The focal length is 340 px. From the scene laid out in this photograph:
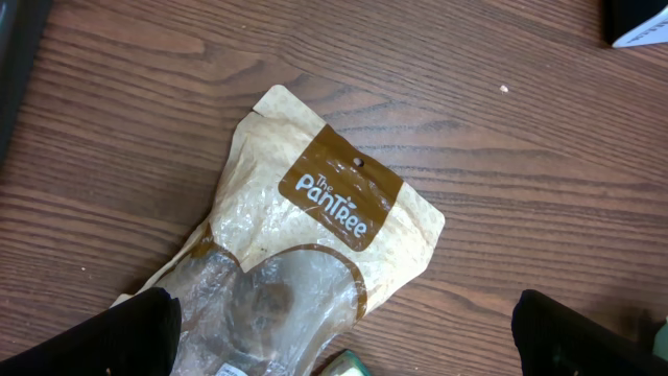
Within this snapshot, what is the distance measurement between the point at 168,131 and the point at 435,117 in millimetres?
185

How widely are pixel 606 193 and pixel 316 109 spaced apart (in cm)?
24.3

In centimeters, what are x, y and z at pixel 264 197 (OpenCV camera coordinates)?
(-4.1, 0.5, 19.8)

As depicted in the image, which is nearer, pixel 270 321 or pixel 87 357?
pixel 87 357

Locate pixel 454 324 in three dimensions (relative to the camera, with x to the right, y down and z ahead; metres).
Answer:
(0.091, 0.104, 0.258)

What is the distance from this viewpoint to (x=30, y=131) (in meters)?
0.211

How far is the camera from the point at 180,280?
0.194 m

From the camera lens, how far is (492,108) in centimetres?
25.4

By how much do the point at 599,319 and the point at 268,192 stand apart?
0.946 ft

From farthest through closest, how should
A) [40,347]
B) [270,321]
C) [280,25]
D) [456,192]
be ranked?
[456,192], [280,25], [270,321], [40,347]

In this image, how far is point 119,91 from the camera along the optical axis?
0.712 ft

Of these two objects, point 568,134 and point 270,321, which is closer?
point 270,321

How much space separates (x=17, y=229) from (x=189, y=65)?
0.150m

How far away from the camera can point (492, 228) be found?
259 mm

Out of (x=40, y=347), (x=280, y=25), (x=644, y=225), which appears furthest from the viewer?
(x=644, y=225)

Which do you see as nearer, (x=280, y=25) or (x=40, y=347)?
(x=40, y=347)

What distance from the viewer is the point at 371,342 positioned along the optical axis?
0.249 meters

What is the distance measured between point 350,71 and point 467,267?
0.556ft

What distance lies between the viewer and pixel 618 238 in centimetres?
27.5

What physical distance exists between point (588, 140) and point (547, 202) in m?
0.060

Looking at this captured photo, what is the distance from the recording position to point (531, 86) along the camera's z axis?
0.257 metres

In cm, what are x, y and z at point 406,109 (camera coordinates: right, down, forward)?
(5.1, -5.7, 24.4)

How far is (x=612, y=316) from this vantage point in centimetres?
27.8
